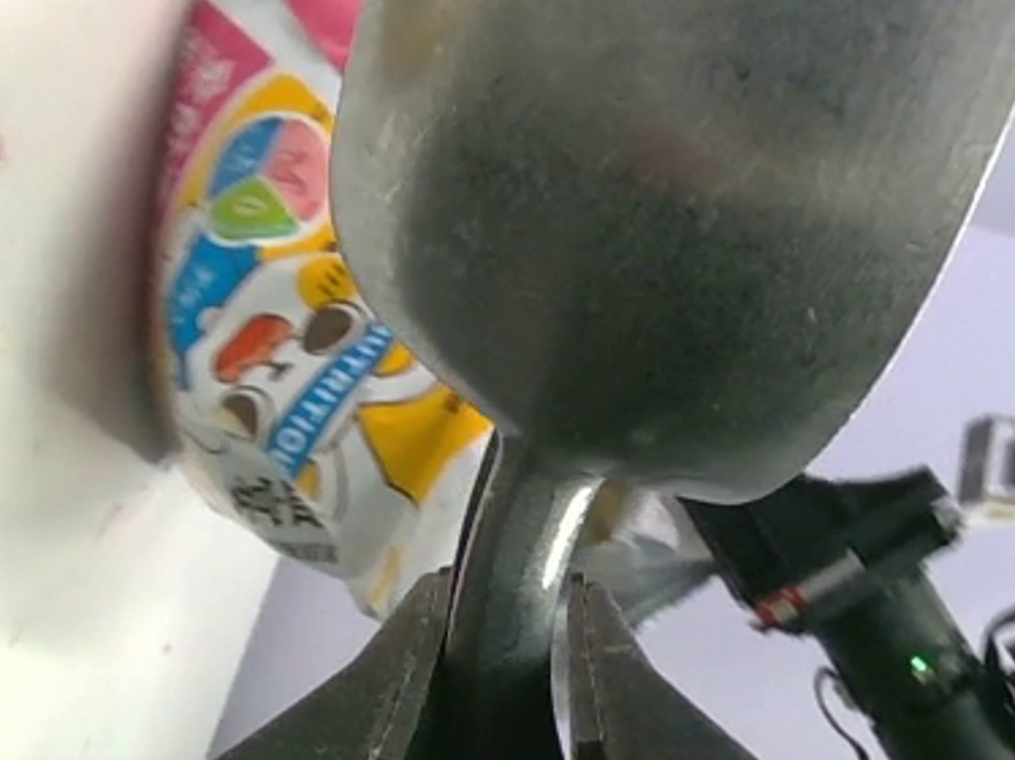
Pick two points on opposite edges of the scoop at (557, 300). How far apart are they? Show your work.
Real span ≈ 5.4 cm
Opposite edges: (334, 215), (851, 412)
Span in pixels = sqrt((851 - 334)^2 + (412 - 215)^2) = 553 px
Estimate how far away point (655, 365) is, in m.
0.098
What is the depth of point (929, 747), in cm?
45.7
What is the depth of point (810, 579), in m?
0.459
